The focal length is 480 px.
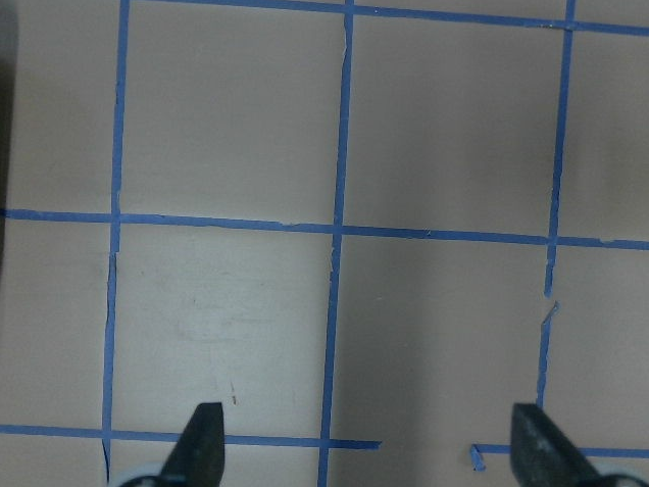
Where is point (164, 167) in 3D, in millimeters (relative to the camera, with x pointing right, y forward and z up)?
(-168, 506, 80)

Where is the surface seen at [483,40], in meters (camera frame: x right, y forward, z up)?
(0.166, 0.496, 0.213)

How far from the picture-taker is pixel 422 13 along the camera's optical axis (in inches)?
19.40

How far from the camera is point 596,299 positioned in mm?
537

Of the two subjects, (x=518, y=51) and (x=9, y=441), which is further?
(x=9, y=441)

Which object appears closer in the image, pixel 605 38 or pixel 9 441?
pixel 605 38

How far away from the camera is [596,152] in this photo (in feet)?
1.688

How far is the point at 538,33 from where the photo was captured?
49.6cm

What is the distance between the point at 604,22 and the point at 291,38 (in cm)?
33.1

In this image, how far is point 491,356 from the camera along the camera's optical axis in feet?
1.781

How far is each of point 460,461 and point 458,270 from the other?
0.226 metres

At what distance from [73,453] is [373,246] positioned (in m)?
0.408

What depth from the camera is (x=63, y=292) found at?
20.48 inches

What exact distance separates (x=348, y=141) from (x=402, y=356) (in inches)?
9.68

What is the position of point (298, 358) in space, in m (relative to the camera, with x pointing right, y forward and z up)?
(-0.029, 0.533, -0.128)

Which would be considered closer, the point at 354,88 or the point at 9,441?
the point at 354,88

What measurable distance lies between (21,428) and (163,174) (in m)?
0.325

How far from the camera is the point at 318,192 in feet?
1.683

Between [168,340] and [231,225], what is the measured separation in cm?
14.5

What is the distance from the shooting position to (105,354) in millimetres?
528

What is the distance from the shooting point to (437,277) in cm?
52.8
